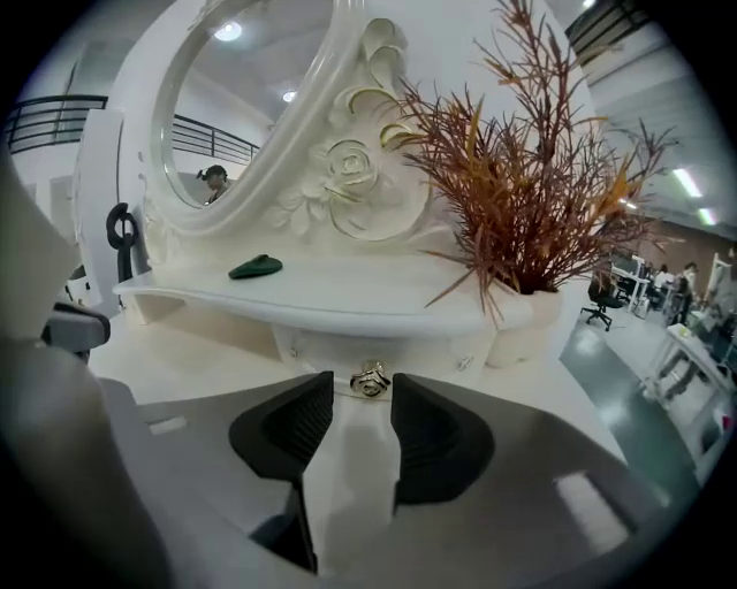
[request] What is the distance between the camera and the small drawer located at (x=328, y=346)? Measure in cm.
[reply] approx. 11.2 cm
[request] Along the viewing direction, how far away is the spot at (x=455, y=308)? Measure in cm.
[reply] approx. 8.3 cm
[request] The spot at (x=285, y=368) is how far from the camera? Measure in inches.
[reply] approx. 6.4 in
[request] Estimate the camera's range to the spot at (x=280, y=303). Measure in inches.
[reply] approx. 3.9 in
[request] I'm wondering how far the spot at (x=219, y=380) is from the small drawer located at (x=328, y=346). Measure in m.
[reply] approx. 0.145 m
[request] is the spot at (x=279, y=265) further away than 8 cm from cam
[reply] yes
